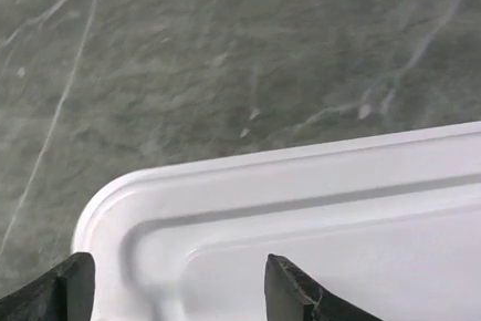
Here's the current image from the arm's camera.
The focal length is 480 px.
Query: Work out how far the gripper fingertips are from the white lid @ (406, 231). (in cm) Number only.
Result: 9.2
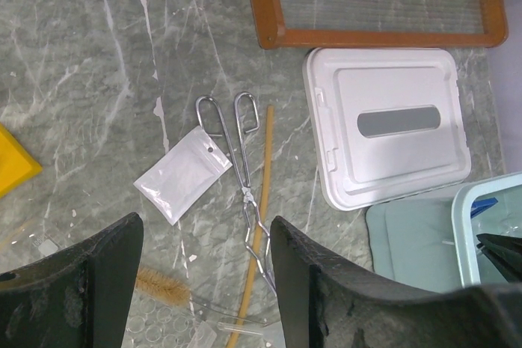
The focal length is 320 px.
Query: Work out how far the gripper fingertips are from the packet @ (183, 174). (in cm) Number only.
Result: 20.2
